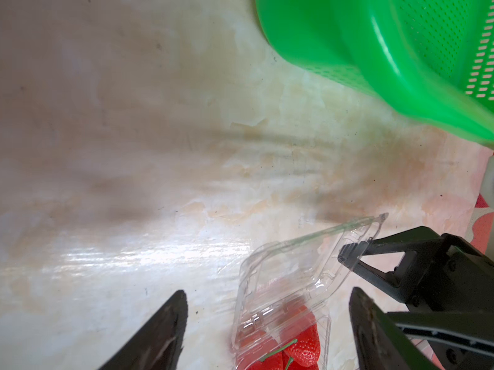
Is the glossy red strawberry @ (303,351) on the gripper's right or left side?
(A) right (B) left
(A) right

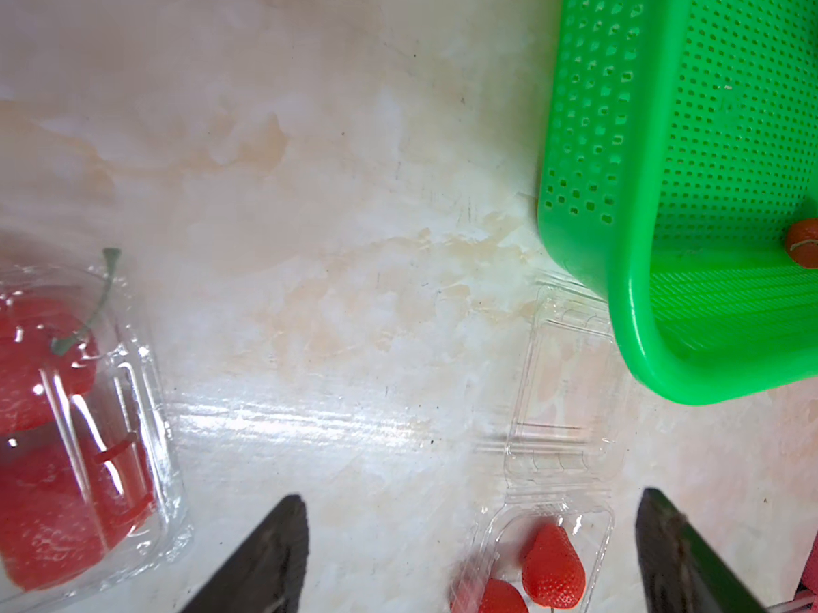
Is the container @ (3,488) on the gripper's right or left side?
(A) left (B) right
(A) left

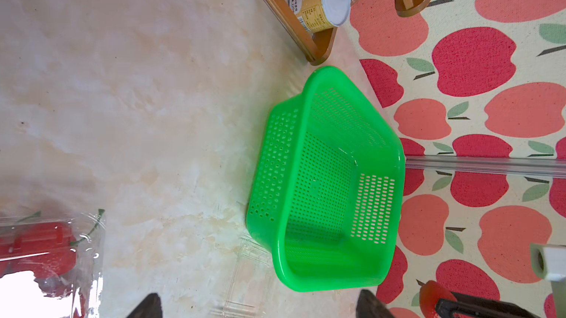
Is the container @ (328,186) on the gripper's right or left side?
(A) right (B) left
(A) right

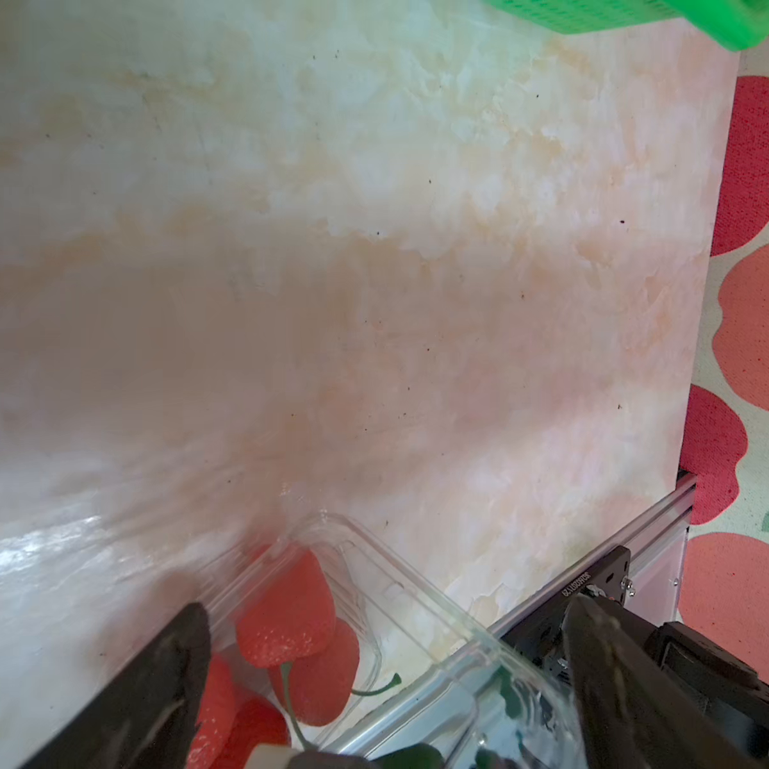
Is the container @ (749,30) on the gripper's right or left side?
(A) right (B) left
(A) right

